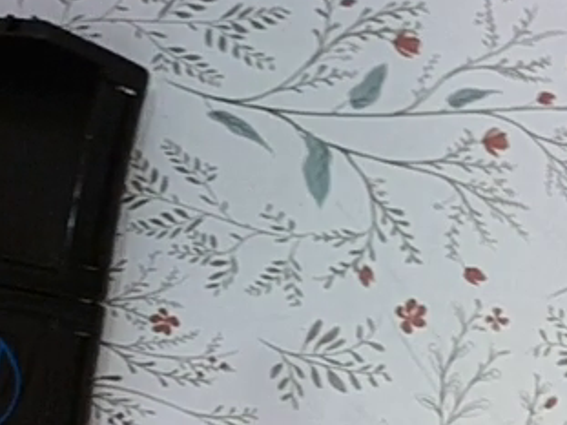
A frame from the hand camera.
Where along the depth axis is the surface at (334, 394), counting from the camera (cm)?
=> 30.9 centimeters
If I'm looking through this camera, how far away is the surface at (403, 292) (cm)?
=> 31.5 centimeters
How far does the surface at (252, 296) lie from the point of view of this shot (cm)?
=> 32.0 centimeters
Please tell me the depth of the surface at (119, 323) as seen from the camera. (in cm)
=> 32.1 centimeters
please estimate depth for the surface at (352, 323)
(in cm)
=> 31.5 centimeters
What's the depth to the surface at (536, 170) (cm)?
=> 32.1 centimeters
Distance of the surface at (334, 394) relative to the surface at (352, 323) (cm)?
=> 3.8 centimeters
